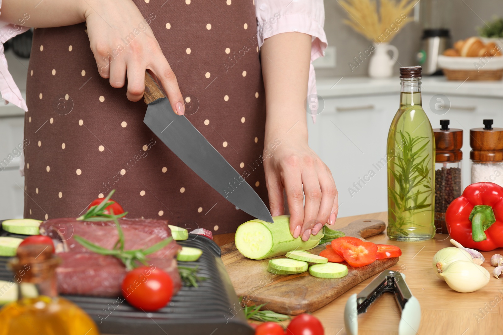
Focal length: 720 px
Ignore everything else; how wide is the red tomato located at x=147, y=288? Roughly is fine. Reply in plain English.
Answer:
The real-world width of the red tomato located at x=147, y=288 is close to 4 cm.
Tell me if the rosemary sprig located at x=409, y=180 is wider than 3 cm. Write 1 for yes and 0 for no.
Answer:
1
Distance from camera: which is greater, the red tomato located at x=147, y=288 or the chef's knife located at x=199, y=153? Reply in plain English.
Answer:
In terms of distance to the camera, between the red tomato located at x=147, y=288 and the chef's knife located at x=199, y=153 the larger belongs to the chef's knife.
Would a ruler show the olive oil bottle located at x=411, y=164 as wider than 3.1 cm? Write 1 for yes and 0 for no.
Answer:
1
how wide would u say the chef's knife located at x=199, y=153 is
Roughly is fine. Reply in plain English.
Answer:
In reality, the chef's knife located at x=199, y=153 is 4 cm wide.
how wide would u say the green zucchini located at x=270, y=239 is
Roughly is fine. Reply in plain English.
Answer:
The breadth of the green zucchini located at x=270, y=239 is about 5 cm.
What would a ruler say the rosemary sprig located at x=409, y=180 is, lengthwise? Roughly is fine. Reply in plain English.
Answer:
The span of the rosemary sprig located at x=409, y=180 along its longest direction is 15 cm.
From the rosemary sprig located at x=409, y=180, how far is the green zucchini located at x=270, y=239? Roughly is fine. Reply in plain English.
Answer:
In the real scene, the rosemary sprig located at x=409, y=180 and the green zucchini located at x=270, y=239 are separated by 24 cm, point to point.
